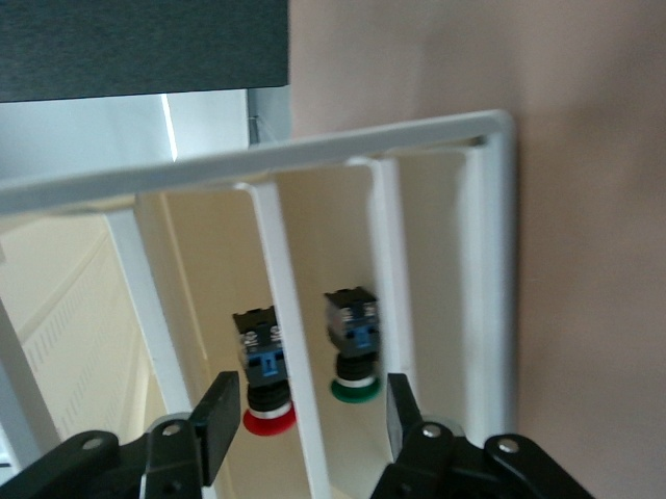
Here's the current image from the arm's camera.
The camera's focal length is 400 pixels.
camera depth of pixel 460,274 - 11.4 in
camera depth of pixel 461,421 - 12.7 in
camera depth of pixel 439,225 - 11.6 in
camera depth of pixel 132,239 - 7.2 in
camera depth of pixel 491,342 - 11.1 in
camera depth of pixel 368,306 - 10.9 in
